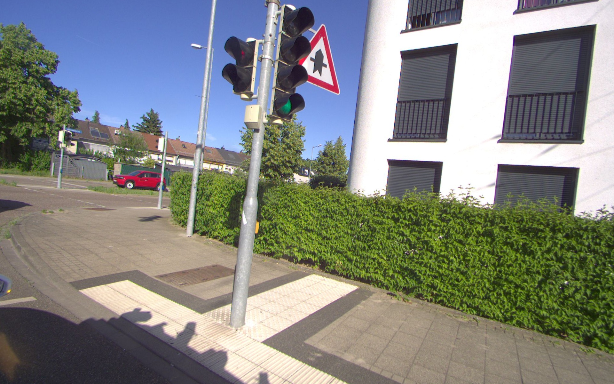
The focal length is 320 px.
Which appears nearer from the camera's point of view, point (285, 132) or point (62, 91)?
point (285, 132)

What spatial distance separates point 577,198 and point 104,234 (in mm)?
9856

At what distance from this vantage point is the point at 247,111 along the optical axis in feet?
10.7

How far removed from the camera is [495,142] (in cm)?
727

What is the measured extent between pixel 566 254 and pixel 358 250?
8.99 feet

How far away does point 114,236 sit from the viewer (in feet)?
21.5

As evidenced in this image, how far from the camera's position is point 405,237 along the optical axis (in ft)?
16.4

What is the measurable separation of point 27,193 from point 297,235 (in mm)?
14630

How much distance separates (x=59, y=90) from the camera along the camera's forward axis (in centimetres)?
2680

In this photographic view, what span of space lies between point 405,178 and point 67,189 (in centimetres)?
1877

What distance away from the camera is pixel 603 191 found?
627 cm

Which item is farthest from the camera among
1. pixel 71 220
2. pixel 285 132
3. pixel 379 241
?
pixel 285 132

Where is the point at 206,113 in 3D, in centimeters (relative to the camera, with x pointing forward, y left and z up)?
(750, 243, 199)

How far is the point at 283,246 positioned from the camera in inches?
243

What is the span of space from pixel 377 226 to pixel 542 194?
444cm

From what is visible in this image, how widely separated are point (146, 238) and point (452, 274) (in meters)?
5.96

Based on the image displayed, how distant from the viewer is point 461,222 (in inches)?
176

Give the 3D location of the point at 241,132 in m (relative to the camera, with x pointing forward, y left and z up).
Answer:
(21.17, 4.50, 4.40)

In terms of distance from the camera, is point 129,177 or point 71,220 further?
point 129,177

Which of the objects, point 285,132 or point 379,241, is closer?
point 379,241

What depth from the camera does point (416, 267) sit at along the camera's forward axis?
4.75 metres

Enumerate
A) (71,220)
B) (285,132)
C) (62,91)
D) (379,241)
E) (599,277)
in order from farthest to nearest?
(62,91)
(285,132)
(71,220)
(379,241)
(599,277)

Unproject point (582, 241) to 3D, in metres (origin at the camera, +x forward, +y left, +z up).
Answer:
(3.77, -3.27, -0.47)
